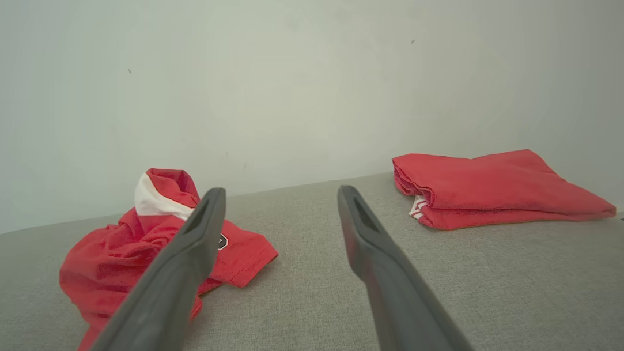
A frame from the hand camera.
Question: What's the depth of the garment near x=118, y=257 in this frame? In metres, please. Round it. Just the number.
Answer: 0.21

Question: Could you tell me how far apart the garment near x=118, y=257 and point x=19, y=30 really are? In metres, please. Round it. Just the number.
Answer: 0.65

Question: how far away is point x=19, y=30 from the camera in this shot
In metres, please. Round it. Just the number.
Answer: 0.51

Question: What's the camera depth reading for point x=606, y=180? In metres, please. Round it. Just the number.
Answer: 0.68

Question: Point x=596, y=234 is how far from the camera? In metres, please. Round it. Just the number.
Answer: 0.29

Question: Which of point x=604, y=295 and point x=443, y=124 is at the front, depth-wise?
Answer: point x=604, y=295

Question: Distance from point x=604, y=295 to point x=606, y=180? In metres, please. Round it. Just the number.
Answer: 0.66

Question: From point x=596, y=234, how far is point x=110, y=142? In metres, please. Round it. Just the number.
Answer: 0.82

